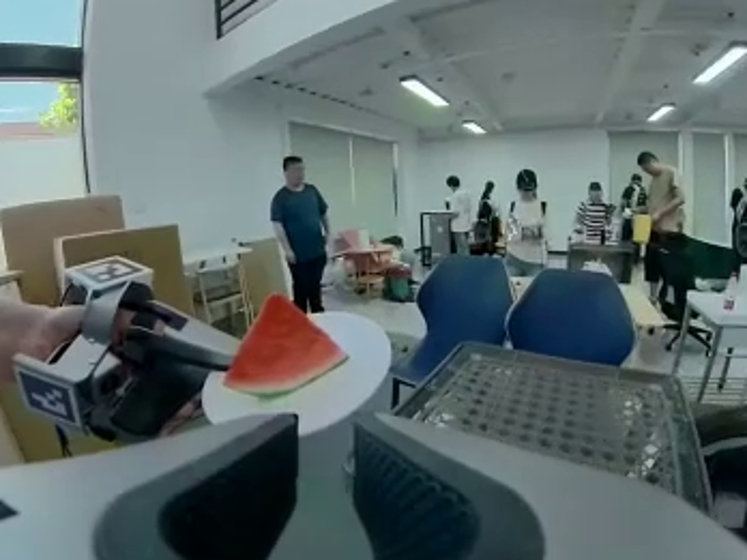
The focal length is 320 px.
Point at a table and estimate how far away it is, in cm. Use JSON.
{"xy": [554, 410], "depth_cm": 58.4}
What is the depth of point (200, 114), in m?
3.094
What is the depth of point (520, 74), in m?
3.342
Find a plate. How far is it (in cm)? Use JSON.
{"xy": [357, 352], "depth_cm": 24.3}
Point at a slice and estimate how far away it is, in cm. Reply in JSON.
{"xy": [284, 350], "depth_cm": 22.4}
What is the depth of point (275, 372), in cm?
21.9
